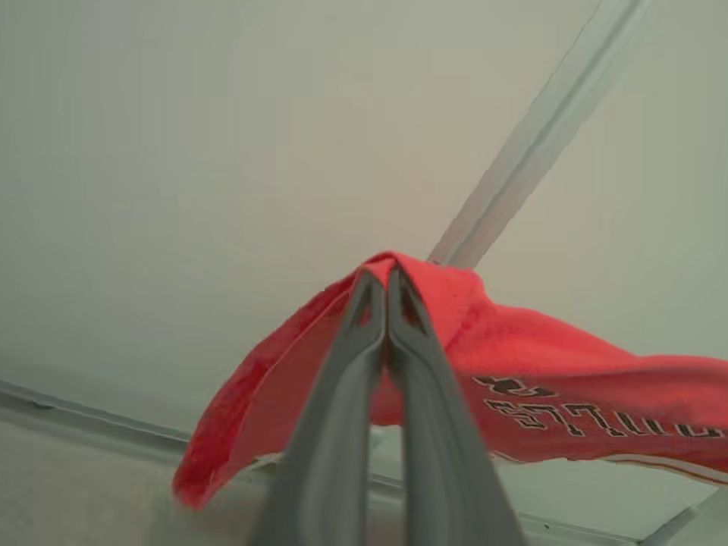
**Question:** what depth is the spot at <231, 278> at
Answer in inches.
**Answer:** Around 15.8 inches.

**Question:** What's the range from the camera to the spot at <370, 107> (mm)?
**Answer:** Estimated at 332 millimeters.

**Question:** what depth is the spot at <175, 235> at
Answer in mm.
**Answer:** It's about 366 millimeters away.

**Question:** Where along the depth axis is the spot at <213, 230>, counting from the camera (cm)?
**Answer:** Roughly 37.0 centimeters.

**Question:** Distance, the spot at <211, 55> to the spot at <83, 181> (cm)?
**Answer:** Around 15.8 centimeters.

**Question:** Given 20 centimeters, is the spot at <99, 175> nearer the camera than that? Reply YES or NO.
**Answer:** NO.

